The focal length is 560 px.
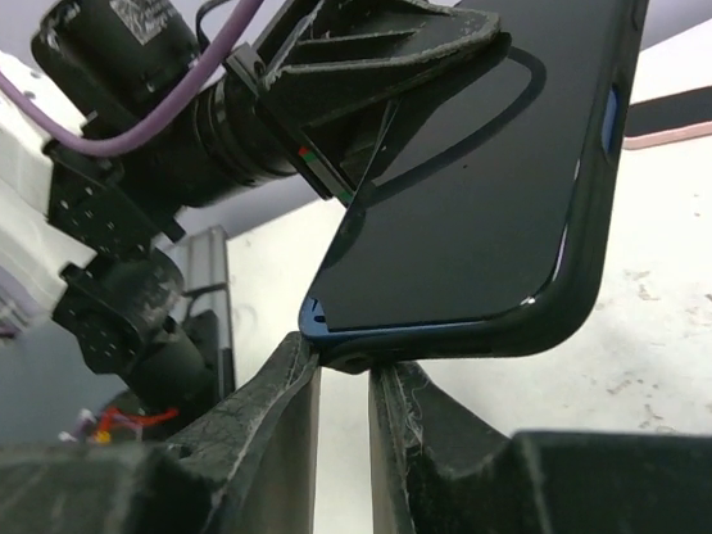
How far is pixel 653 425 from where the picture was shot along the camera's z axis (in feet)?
1.036

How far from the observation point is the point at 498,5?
17.9 cm

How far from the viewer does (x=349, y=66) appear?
0.602ft

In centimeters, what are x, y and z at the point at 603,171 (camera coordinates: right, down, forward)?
(4.8, -1.9, 10.8)

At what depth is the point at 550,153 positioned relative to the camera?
0.382 feet

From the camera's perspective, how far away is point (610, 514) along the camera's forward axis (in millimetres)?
30

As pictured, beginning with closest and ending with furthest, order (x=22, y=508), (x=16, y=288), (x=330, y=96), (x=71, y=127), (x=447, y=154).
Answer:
1. (x=22, y=508)
2. (x=447, y=154)
3. (x=330, y=96)
4. (x=71, y=127)
5. (x=16, y=288)

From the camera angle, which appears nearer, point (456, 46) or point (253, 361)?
point (456, 46)

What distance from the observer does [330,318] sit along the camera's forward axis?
12.9 centimetres

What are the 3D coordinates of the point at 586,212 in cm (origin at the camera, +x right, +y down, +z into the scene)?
(4.2, -1.0, 10.2)

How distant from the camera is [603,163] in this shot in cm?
10.9

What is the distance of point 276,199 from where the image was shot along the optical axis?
28.50 inches

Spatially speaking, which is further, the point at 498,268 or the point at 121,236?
the point at 121,236

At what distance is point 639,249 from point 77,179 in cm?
39.5

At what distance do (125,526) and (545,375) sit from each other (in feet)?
1.224

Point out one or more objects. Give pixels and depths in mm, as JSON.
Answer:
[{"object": "black phone case", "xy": [585, 249], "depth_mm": 98}]

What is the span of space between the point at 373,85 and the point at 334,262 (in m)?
0.071

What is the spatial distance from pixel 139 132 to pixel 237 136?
0.049 metres
